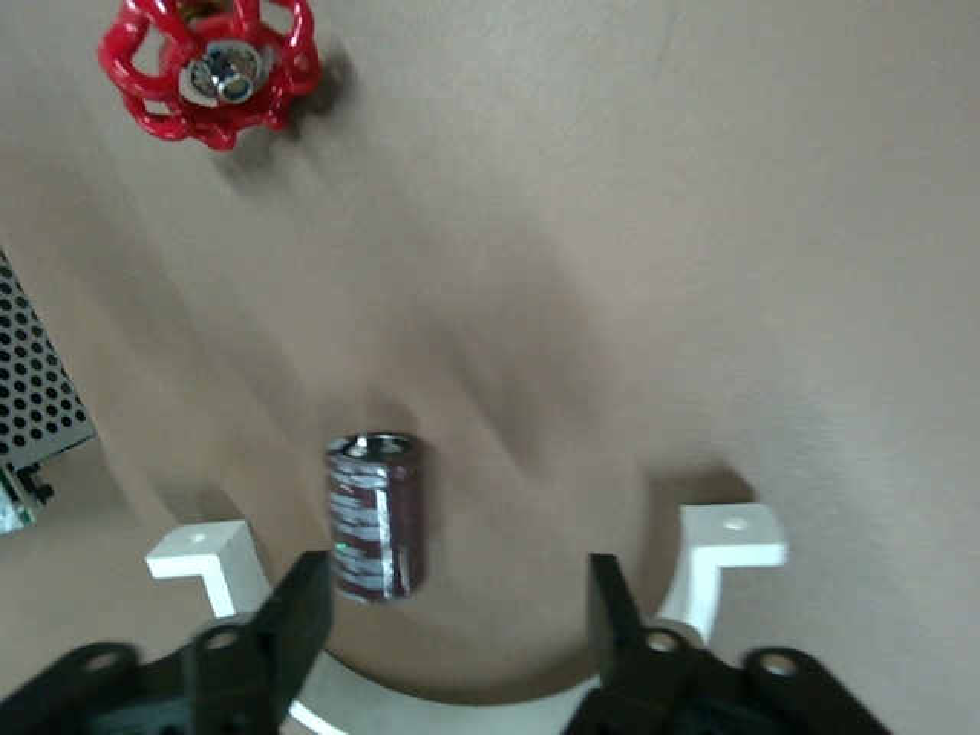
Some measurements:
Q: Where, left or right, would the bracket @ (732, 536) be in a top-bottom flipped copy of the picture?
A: right
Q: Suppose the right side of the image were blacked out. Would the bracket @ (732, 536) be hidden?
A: yes
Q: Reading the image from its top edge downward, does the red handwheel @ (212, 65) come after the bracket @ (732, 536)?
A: no
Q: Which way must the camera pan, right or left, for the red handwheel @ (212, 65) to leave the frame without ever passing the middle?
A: right
